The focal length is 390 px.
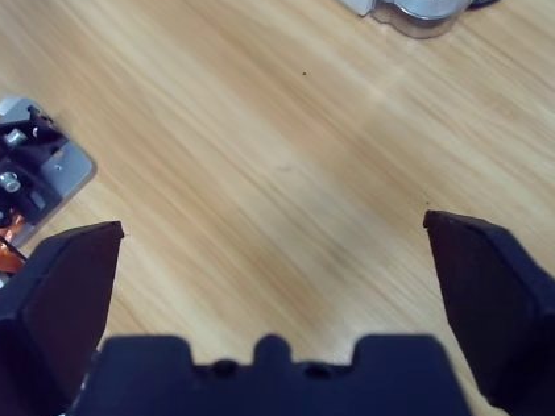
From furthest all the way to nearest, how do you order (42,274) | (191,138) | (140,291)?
1. (191,138)
2. (140,291)
3. (42,274)

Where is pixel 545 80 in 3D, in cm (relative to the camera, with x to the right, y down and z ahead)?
(22.8, -10.8, 34.7)

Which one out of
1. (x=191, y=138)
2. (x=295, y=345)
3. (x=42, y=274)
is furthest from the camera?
(x=191, y=138)

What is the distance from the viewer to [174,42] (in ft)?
1.290

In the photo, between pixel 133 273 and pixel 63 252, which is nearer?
pixel 63 252

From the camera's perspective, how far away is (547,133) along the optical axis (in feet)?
1.099

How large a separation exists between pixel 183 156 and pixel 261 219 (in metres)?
0.094

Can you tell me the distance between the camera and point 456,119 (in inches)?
13.62

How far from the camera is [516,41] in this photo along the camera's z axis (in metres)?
0.359

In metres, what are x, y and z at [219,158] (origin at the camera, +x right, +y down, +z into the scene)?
(-0.052, -0.044, 0.358)

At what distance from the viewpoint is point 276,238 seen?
334 mm

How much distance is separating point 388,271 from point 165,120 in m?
0.243

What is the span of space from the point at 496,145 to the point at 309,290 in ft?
0.651

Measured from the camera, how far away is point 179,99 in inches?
14.84

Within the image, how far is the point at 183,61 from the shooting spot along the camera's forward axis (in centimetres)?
38.7

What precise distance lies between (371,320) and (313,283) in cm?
5.5

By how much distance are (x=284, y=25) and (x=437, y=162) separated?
19.1 centimetres

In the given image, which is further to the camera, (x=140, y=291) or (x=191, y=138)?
(x=191, y=138)

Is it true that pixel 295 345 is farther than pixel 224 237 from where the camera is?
No

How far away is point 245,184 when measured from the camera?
13.74 inches

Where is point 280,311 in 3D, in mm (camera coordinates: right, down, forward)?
(2, 86, 318)

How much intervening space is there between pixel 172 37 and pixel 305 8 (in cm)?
13.1

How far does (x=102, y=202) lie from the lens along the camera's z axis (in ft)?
1.175
